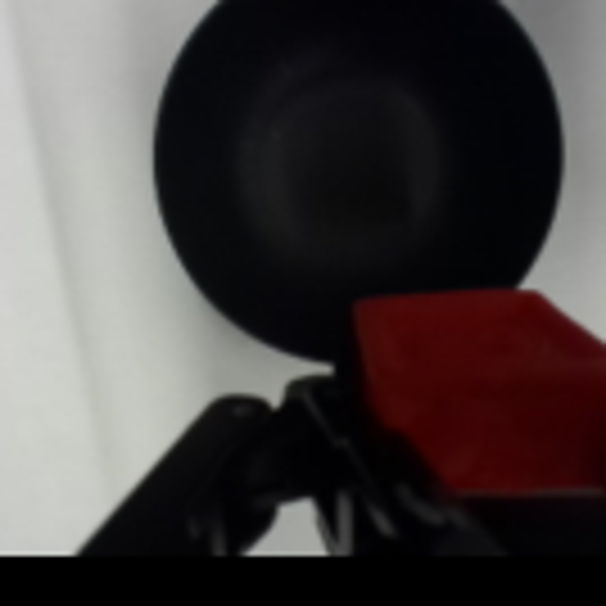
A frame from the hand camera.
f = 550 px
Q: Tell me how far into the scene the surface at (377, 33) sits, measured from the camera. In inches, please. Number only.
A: 9.9
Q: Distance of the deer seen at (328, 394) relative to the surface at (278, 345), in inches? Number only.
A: No deer in view.
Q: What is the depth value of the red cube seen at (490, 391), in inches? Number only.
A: 4.0
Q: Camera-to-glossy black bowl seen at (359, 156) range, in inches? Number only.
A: 10.9
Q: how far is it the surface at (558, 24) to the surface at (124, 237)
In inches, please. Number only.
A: 10.0
